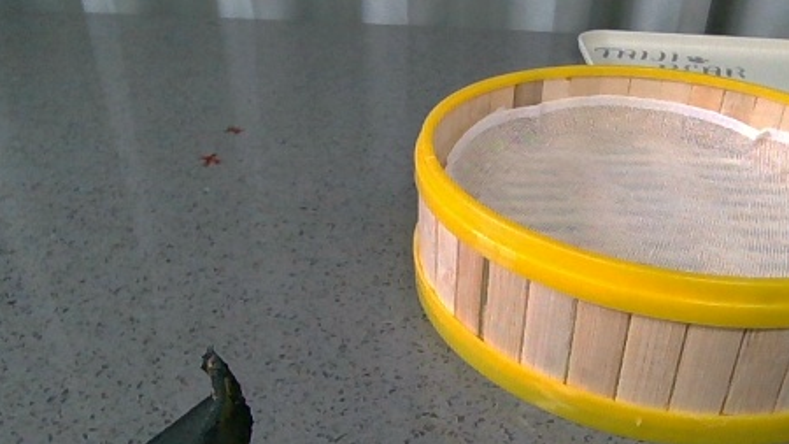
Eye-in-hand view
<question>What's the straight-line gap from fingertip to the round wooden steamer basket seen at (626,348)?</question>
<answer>around 12.8 centimeters</answer>
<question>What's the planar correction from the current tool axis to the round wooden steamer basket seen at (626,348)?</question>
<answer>4.1 centimeters right, 6.6 centimeters down</answer>
